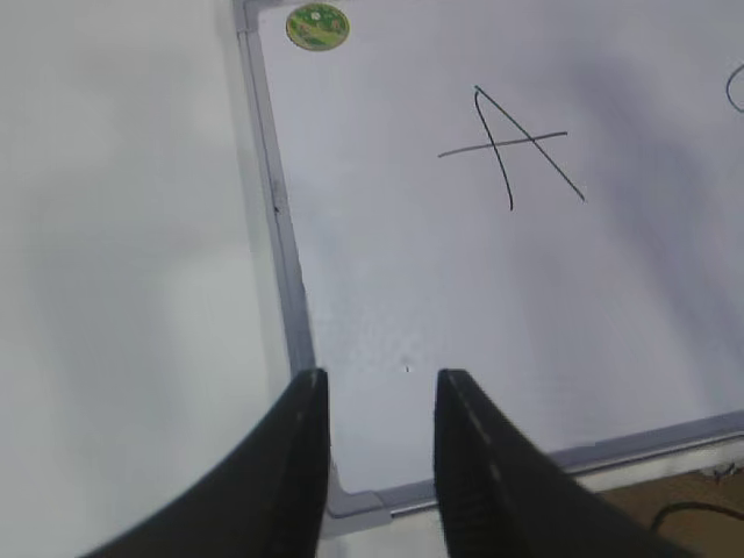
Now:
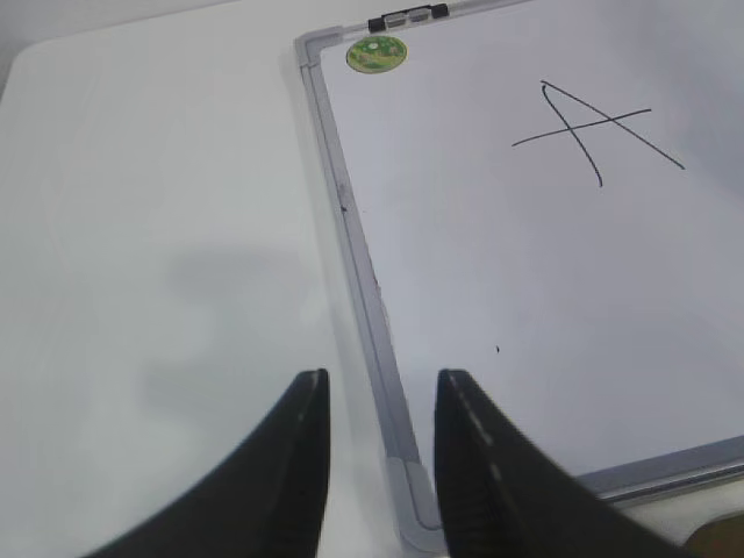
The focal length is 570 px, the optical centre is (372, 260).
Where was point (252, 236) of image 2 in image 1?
[185, 230]
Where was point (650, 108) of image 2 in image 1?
[566, 132]
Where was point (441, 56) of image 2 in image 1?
[382, 40]
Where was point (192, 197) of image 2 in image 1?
[121, 178]
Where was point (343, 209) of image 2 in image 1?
[276, 210]
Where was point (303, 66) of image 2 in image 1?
[241, 32]
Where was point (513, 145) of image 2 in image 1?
[441, 157]
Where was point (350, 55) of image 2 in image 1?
[290, 23]
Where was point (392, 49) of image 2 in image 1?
[334, 23]
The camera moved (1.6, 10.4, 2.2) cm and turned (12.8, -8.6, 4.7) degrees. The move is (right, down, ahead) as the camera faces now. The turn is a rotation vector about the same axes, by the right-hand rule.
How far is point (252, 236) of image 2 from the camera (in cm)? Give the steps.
Match in image 1: (185, 230)
Lens distortion: small
Without the rotation = (185, 230) rotated by (-12.8, 8.6, -4.7) degrees = (277, 369)
Parallax in y = 369 − 236 = 133 px
Pixels from centre = 369 − 260 = 109 px
Depth = (focal length × move down − pixels from centre × move ahead) ÷ parallax = (570 × 10.4 − 109 × 2.2) ÷ 133 = (5928 − 239.8) ÷ 133 = 5688.2 ÷ 133 = 42.8 cm
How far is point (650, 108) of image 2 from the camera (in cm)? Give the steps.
Match in image 1: (566, 132)
Lens distortion: small
Without the rotation = (566, 132) rotated by (-12.8, 8.6, -4.7) degrees = (654, 238)
Parallax in y = 238 − 108 = 130 px
Pixels from centre = 238 − 260 = -22 px
Depth = (focal length × move down − pixels from centre × move ahead) ÷ parallax = (570 × 10.4 − (-22) × 2.2) ÷ 130 = (5928 − (-48.4)) ÷ 130 = 5976.4 ÷ 130 = 46.0 cm
